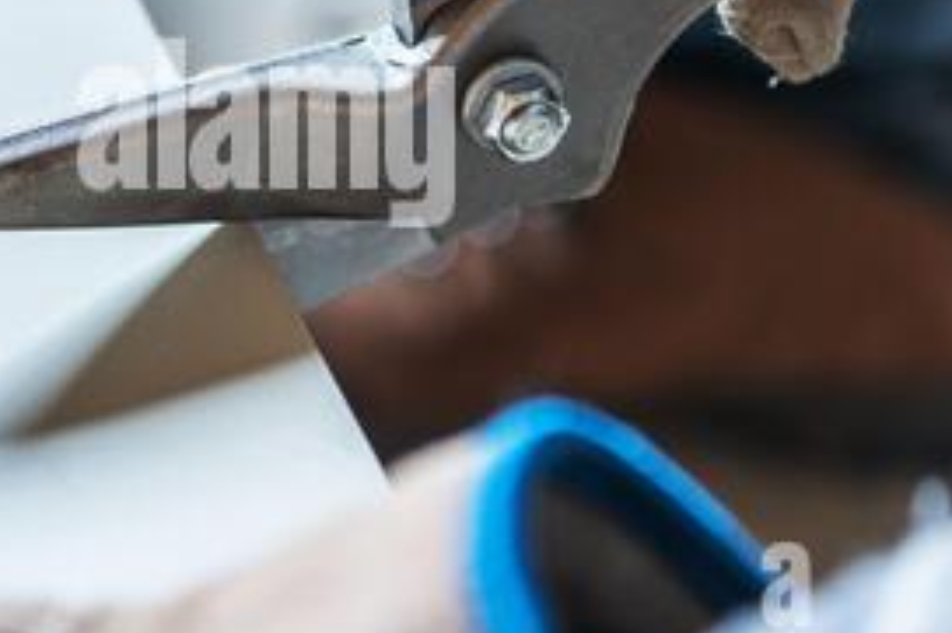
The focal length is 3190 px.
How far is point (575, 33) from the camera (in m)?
0.494
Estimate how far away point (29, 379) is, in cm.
49.9
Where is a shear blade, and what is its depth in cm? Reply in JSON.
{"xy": [166, 159], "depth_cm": 48.8}
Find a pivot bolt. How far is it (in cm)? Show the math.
Pixel: (516, 113)
Edges: (477, 78), (558, 145)
Size in pixels = √((558 - 477)² + (145 - 78)²) = 105 px
Physical size ≈ 1.6 cm
Distance = focal length × physical size / size in pixels = 3190 × 1.6 / 105 = 48.6 cm
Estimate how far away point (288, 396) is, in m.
0.497
